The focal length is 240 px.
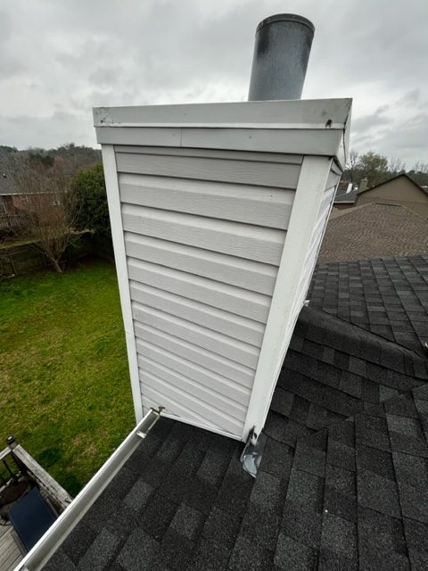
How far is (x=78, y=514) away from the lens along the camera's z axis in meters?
1.68

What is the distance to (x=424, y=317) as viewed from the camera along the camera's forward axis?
3316mm

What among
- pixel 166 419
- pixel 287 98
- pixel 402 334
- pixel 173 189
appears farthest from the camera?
pixel 402 334

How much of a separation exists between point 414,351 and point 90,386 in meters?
7.25

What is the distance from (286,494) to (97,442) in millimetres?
5228

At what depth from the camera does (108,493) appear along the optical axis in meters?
1.78

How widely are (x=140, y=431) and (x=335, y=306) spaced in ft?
12.0

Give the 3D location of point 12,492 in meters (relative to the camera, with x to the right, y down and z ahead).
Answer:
(-3.35, 3.44, 3.96)

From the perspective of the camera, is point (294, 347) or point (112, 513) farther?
point (294, 347)

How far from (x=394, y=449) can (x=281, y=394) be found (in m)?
0.85

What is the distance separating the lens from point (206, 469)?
1.87 m

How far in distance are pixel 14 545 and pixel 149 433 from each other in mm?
3545

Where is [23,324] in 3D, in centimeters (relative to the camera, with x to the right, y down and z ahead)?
(-736, 150, 919)

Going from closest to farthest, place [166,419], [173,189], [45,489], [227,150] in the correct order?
[227,150]
[173,189]
[166,419]
[45,489]

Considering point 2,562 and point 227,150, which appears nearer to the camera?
point 227,150

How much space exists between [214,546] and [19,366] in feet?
27.3

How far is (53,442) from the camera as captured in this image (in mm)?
5230

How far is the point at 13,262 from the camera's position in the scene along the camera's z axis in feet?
41.0

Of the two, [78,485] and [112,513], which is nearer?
[112,513]

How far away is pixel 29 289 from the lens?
38.1 feet

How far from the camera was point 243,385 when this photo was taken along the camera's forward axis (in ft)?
5.97

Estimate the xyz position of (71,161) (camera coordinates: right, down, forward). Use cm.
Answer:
(-1165, -1019, 1945)

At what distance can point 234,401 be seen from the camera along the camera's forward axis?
193cm
